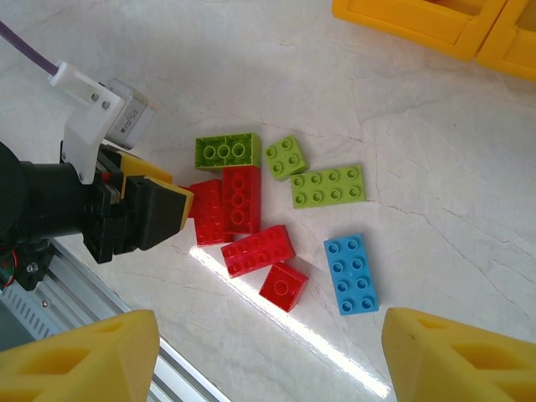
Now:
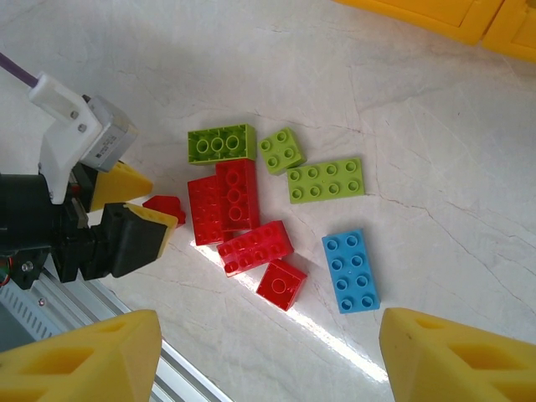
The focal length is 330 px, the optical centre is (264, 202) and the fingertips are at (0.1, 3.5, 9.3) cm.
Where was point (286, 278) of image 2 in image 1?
[288, 280]
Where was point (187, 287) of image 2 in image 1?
[190, 289]
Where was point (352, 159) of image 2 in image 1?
[353, 167]
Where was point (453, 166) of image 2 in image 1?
[449, 174]
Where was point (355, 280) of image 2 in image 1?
[356, 282]
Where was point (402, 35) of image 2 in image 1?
[401, 51]
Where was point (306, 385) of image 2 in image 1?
[306, 387]
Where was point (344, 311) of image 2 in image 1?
[344, 313]
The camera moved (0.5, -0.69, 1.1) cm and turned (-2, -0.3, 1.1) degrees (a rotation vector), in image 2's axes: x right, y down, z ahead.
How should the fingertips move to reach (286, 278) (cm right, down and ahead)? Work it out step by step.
Same point in image 1: (288, 280)
Lens distortion: small
Corrected for the turn = (288, 280) rotated by (2, 0.3, -1.1) degrees = (291, 267)
Parallax in y = 267 - 278 = -11 px
Pixels from centre = 267 - 202 = 65 px
Depth = (focal length × move down - pixels from centre × move ahead) / parallax = (330 × (-0.69) - 65 × 1.1) / (-11) = (-227.7 - 71.5) / (-11) = -299.2 / (-11) = 27.2 cm
Right of the camera = (x - centre x) × depth / focal length = (286 - 264) × 27.2 / 330 = 1.8 cm
Down from the camera = (y - centre y) × depth / focal length = (278 - 202) × 27.2 / 330 = 6.3 cm
From the fingertips = (right, down, depth) - fingertips = (1.8, 6.3, 27.2) - (0.1, 3.5, 9.3) = (1.7, 2.8, 17.9) cm
Would closing now pinch that exact spot? no
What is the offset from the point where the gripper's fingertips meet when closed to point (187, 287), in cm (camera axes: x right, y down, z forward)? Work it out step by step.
Same point in image 1: (190, 289)
Lens distortion: small
Corrected for the turn = (190, 289) rotated by (2, 0.3, -1.1) degrees = (194, 278)
Parallax in y = 278 - 287 = -9 px, too small to triangulate
Estimated depth ≈ 34.1 cm
Right of the camera = (x - centre x) × depth / focal length = (187 - 264) × 34.1 / 330 = -8.0 cm
Down from the camera = (y - centre y) × depth / focal length = (287 - 202) × 34.1 / 330 = 8.8 cm
From the fingertips = (right, down, depth) - fingertips = (-8.0, 8.8, 34.1) - (0.1, 3.5, 9.3) = (-8.1, 5.3, 24.8) cm
Would closing now pinch that exact spot? no
